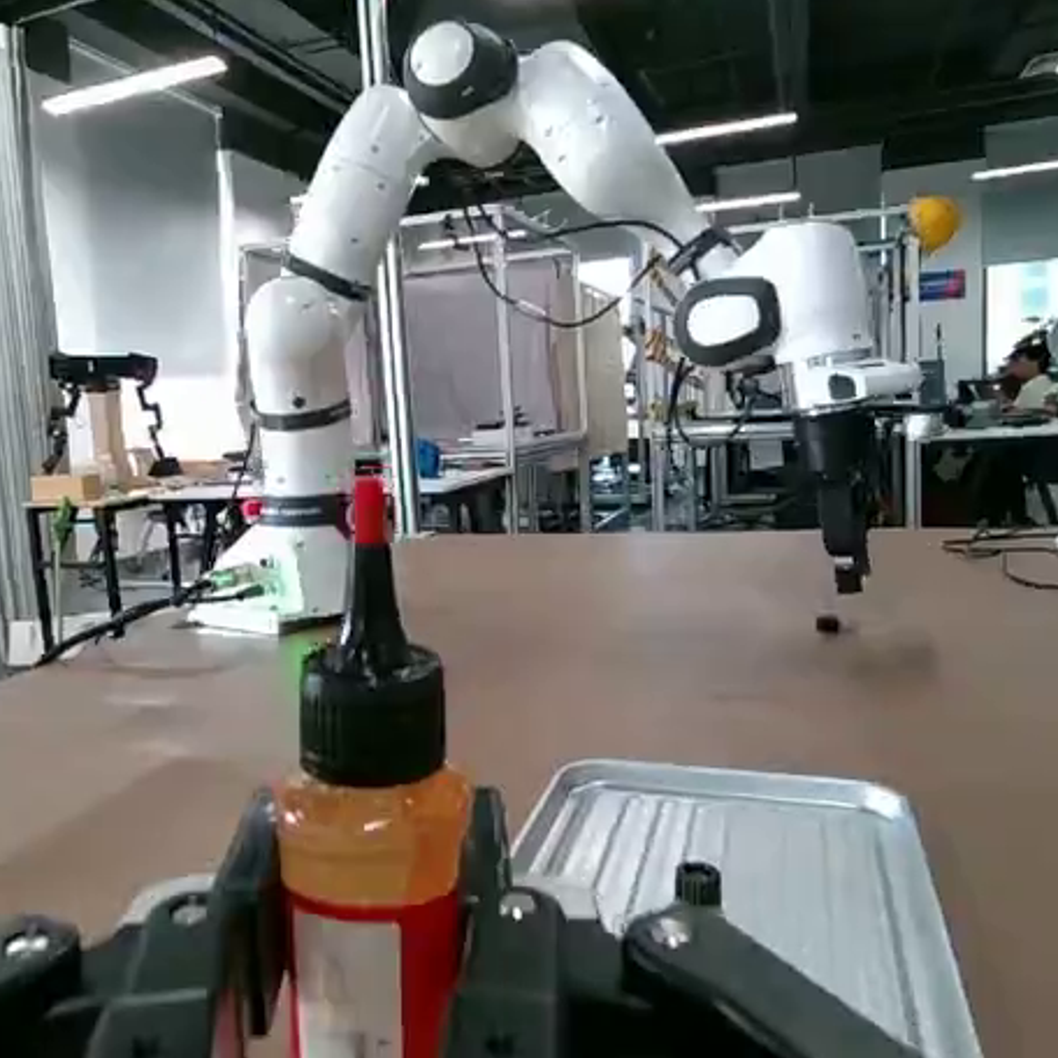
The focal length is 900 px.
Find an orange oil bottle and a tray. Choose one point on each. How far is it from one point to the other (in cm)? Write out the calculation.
Orange oil bottle: at (363, 813), depth: about 12.5 cm
Tray: at (803, 875), depth: about 44.4 cm
Gap in the image plane: about 24.0 cm
Depth gap = 44.4 - 12.5 = 31.9 cm
Total distance = sqrt(gap in the image plane^2 + depth gap^2) = sqrt(24.0^2 + 31.9^2) = 39.9 cm
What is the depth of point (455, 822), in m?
0.128
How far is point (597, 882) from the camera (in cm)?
45.1
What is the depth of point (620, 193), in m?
0.854
